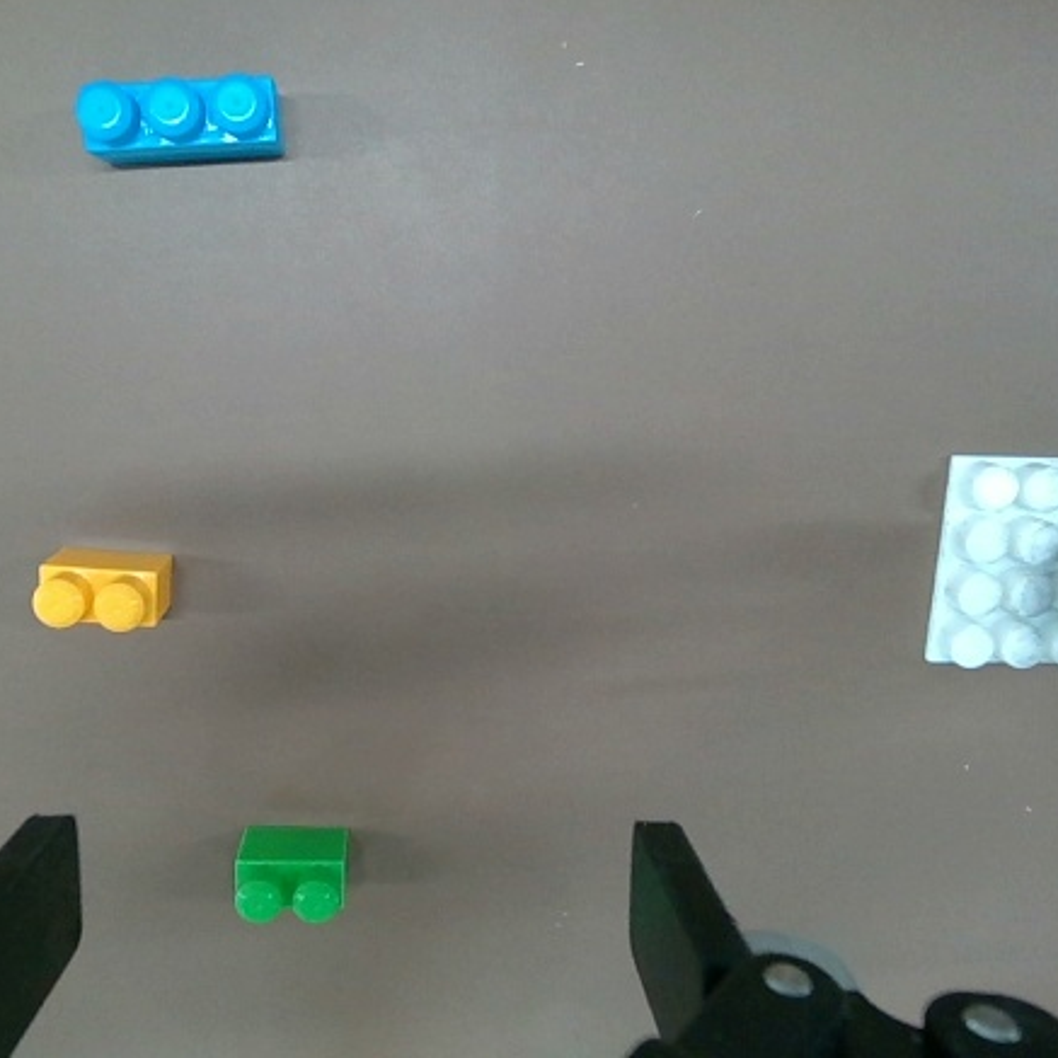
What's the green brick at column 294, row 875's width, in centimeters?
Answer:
6.3 centimeters.
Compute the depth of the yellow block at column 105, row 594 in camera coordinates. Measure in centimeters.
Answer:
48.5 centimeters.
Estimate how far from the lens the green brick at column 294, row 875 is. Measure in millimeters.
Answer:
534 millimeters.
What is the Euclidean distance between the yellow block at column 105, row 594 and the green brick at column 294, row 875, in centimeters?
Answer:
19.6 centimeters.
